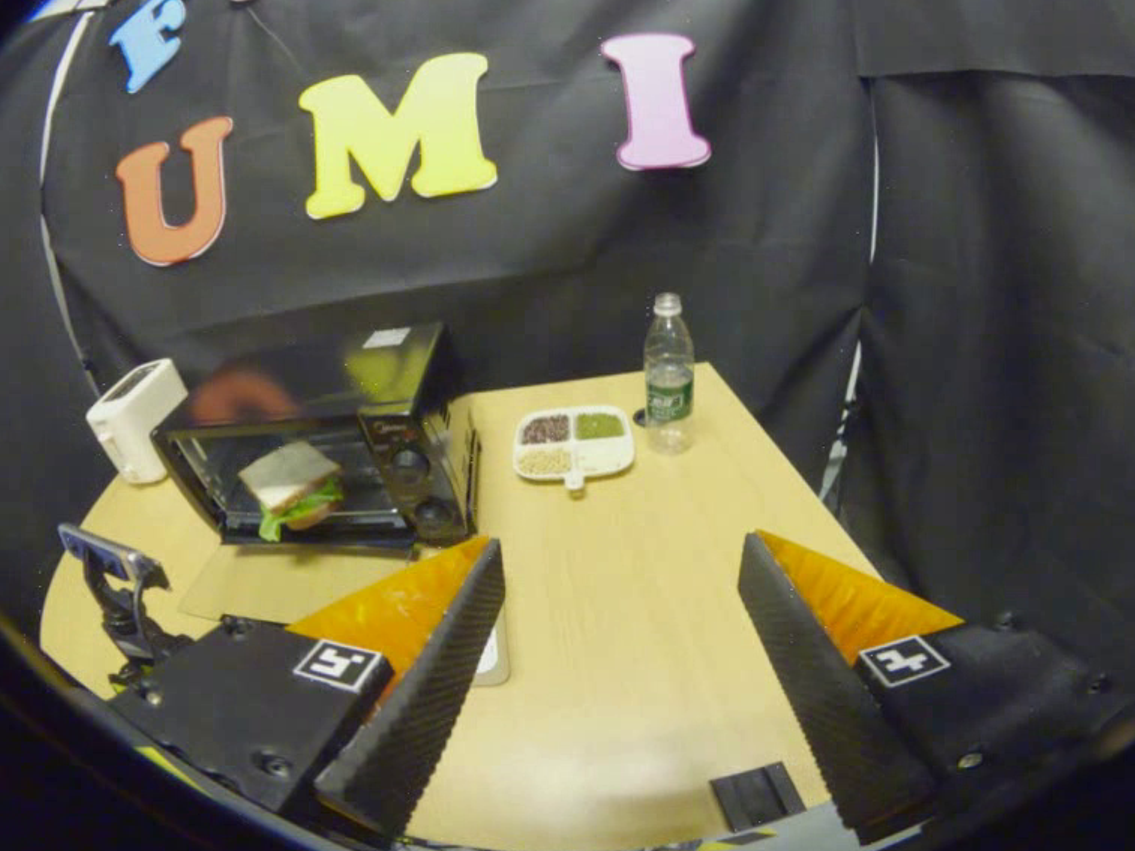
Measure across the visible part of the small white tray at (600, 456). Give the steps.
Real size ≈ 15.8 cm
Edges: (513, 447), (633, 447)
Apparent size = 633 - 513 = 120 px
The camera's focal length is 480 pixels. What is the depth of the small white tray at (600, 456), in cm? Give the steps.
Depth = focal length · real size / apparent size = 480 · 15.8 / 120 = 63.2 cm
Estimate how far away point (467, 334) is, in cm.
82.1
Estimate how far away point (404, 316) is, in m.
0.792
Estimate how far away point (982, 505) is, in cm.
56.7
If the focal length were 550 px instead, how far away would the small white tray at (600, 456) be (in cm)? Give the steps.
Depth = focal length · real size / apparent size = 550 · 15.8 / 120 = 72.4 cm
